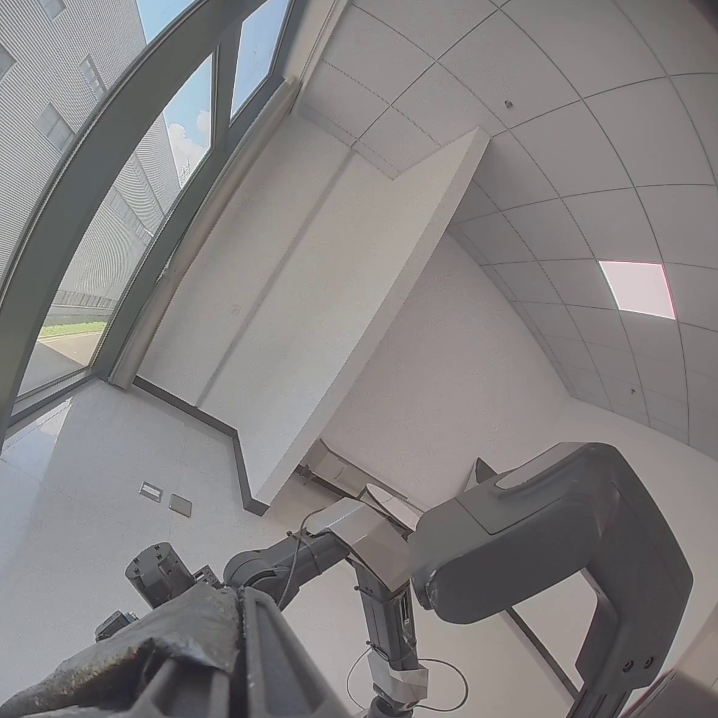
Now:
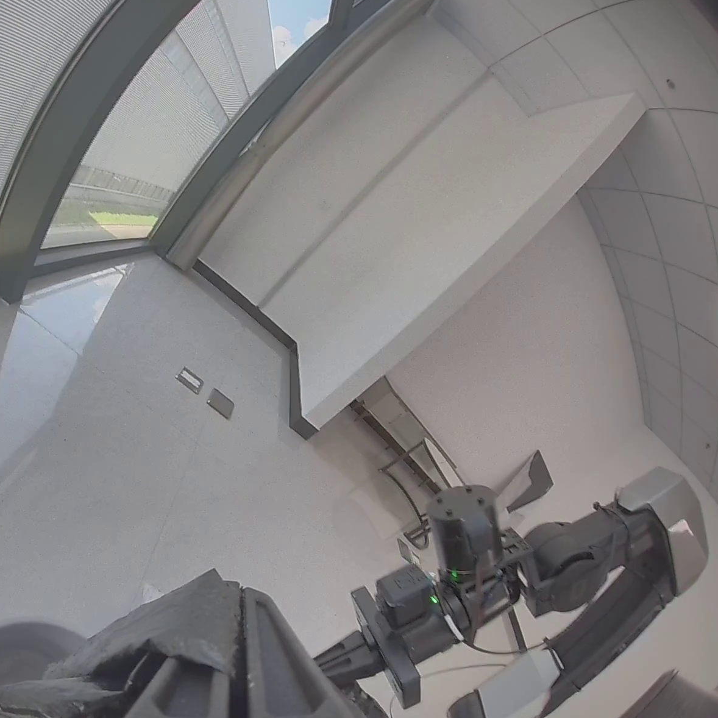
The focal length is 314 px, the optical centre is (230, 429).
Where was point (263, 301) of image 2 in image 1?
[199, 400]
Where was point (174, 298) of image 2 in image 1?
[123, 417]
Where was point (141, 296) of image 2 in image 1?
[95, 422]
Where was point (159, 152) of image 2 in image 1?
[90, 297]
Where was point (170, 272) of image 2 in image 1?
[114, 393]
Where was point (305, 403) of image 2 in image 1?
[253, 485]
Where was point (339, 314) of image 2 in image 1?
[266, 398]
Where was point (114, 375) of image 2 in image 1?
[90, 502]
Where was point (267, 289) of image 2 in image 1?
[202, 389]
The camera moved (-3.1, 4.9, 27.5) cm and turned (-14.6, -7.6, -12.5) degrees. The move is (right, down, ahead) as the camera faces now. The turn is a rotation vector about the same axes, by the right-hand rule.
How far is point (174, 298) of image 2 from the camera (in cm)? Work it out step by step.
Same point in image 1: (123, 417)
Lens distortion: too large to triangulate
Depth ~ 177.7 cm
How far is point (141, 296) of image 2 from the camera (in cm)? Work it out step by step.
Same point in image 1: (95, 422)
Lens distortion: too large to triangulate
Depth ~ 151.9 cm
